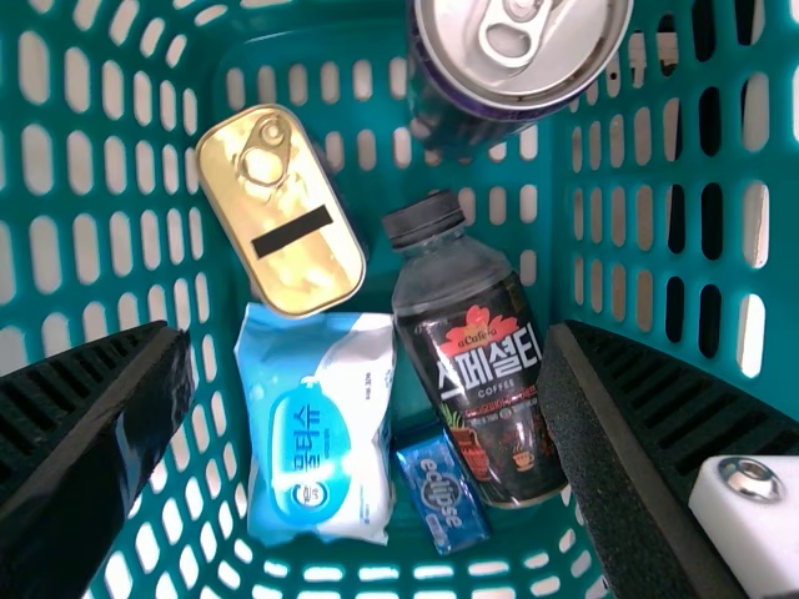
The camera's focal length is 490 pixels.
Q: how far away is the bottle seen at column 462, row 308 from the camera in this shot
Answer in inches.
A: About 8.9 in
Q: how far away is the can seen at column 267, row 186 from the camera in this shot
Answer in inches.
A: About 9.2 in
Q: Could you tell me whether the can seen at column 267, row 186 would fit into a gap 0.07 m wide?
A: Yep
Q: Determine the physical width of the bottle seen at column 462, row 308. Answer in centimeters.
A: About 6.0 cm
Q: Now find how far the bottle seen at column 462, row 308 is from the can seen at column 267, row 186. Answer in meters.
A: About 0.110 m
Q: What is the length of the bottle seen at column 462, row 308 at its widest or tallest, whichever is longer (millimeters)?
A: About 160 mm
